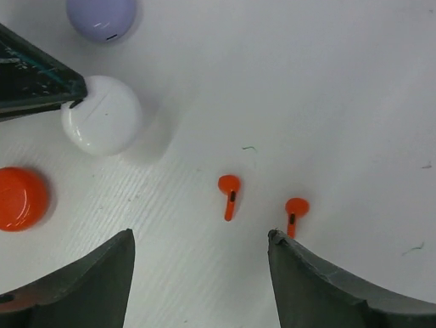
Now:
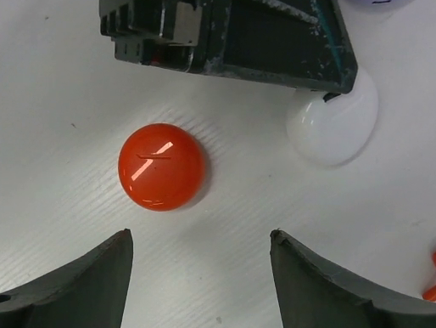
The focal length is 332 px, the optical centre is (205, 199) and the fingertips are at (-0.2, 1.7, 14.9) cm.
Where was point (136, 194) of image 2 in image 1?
[1, 223]
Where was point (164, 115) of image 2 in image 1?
[0, 162]
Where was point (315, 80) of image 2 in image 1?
[44, 97]
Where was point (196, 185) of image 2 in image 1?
[46, 201]
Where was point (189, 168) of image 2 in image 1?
[33, 191]
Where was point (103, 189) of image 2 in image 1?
out of view
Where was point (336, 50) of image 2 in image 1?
[50, 72]
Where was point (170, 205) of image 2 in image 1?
[30, 222]
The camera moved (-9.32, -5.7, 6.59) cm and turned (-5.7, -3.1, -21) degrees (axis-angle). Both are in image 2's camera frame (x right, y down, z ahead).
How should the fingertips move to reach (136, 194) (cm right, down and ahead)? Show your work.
Same point in image 1: (1, 223)
Lens distortion: small
With the camera's turn undone = (1, 223) rotated by (5.7, 3.1, 21) degrees = (34, 121)
Shift in x = 34 - 136 = -102 px
Pixels from centre = 34 - 205 = -171 px
Depth = (focal length * move right - pixels from centre * move ahead) / shift = (332 * (-9.32) - (-171) * 6.59) / (-102) = (-3094.24 - (-1126.89)) / (-102) = -1967.35 / (-102) = 19.3 cm
Right of the camera = (x - centre x) * depth / focal length = (136 - 205) * 19.3 / 332 = -4.0 cm
Down from the camera = (y - centre y) * depth / focal length = (194 - 199) * 19.3 / 332 = -0.3 cm
From the fingertips = (right, down, depth) - fingertips = (-4.0, -0.3, 19.3) - (-0.2, 1.7, 14.9) = (-3.8, -2.0, 4.4) cm
Between the fingers? no
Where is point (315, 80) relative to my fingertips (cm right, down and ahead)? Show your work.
Same point in image 1: (44, 97)
Lens distortion: small
With the camera's turn undone = (44, 97) rotated by (5.7, 3.1, 21) degrees = (113, 13)
Shift in x = 113 - 315 = -202 px
Pixels from centre = 113 - 205 = -92 px
Depth = (focal length * move right - pixels from centre * move ahead) / shift = (332 * (-9.32) - (-92) * 6.59) / (-202) = (-3094.24 - (-606.28)) / (-202) = -2487.96 / (-202) = 12.3 cm
Right of the camera = (x - centre x) * depth / focal length = (315 - 205) * 12.3 / 332 = 4.1 cm
Down from the camera = (y - centre y) * depth / focal length = (80 - 199) * 12.3 / 332 = -4.4 cm
From the fingertips = (right, down, depth) - fingertips = (4.1, -4.4, 12.3) - (-0.2, 1.7, 14.9) = (4.3, -6.1, -2.6) cm
Between the fingers? no
